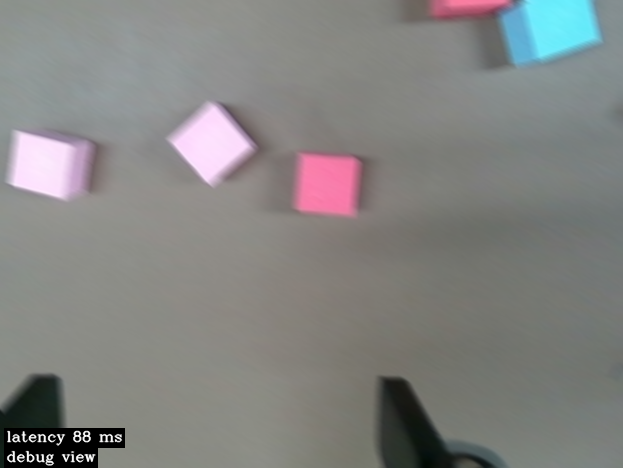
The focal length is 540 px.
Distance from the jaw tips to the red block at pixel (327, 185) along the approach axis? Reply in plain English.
Along where the gripper points, the separation between its tips and the red block at pixel (327, 185) is 0.403 m.
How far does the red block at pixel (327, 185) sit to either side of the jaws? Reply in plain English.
Relative to the jaws, the side-to-side position of the red block at pixel (327, 185) is 0.087 m to the right.
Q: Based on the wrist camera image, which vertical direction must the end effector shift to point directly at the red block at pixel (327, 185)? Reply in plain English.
In this camera frame, the fingers aim at the red block at pixel (327, 185) once they move up.
